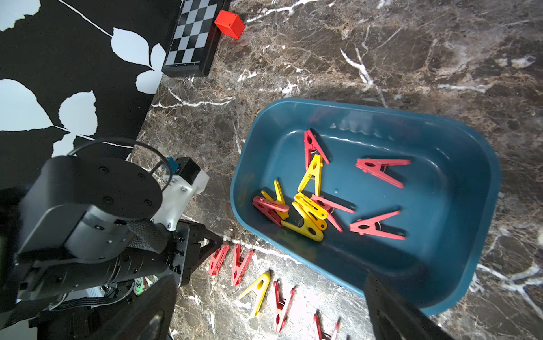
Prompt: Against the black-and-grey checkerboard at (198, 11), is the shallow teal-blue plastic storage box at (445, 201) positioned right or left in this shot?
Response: Right

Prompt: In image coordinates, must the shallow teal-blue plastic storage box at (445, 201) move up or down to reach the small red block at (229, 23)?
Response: Up

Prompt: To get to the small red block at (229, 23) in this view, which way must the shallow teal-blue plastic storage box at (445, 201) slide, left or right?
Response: Left

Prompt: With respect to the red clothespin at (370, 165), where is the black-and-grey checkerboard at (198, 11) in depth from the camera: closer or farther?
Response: Farther

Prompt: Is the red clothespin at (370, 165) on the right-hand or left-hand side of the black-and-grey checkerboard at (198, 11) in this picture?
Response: Right

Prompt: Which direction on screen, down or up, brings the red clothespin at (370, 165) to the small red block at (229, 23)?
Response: Up

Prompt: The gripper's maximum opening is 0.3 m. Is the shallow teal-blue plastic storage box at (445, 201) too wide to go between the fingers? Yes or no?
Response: No

